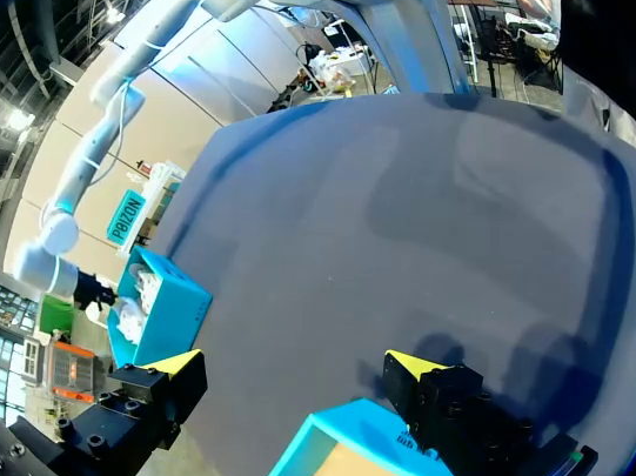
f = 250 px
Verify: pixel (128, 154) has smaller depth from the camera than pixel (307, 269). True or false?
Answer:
False.
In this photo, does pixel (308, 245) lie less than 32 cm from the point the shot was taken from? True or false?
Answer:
False.
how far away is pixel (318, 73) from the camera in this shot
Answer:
220.0 cm.
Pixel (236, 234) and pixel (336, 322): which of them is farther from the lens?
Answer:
Pixel (236, 234).
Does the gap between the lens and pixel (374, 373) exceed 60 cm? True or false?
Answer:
False.
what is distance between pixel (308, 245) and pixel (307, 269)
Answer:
5.0 cm.
